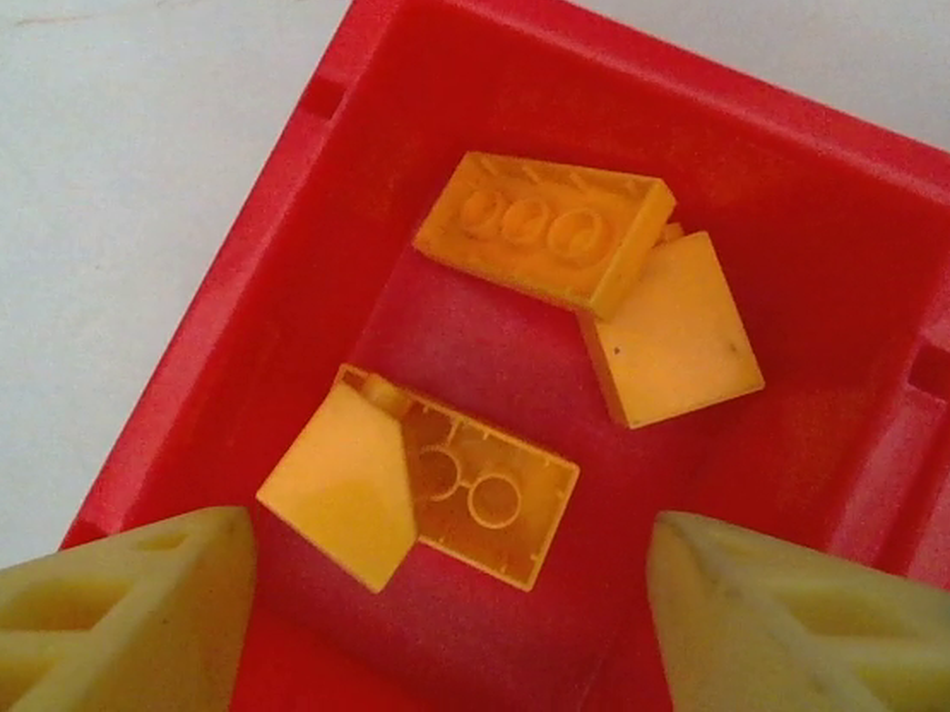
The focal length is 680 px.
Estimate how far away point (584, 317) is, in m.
0.159
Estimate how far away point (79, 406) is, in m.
0.201
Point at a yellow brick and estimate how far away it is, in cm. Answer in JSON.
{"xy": [564, 233], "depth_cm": 15.6}
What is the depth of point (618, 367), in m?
0.151
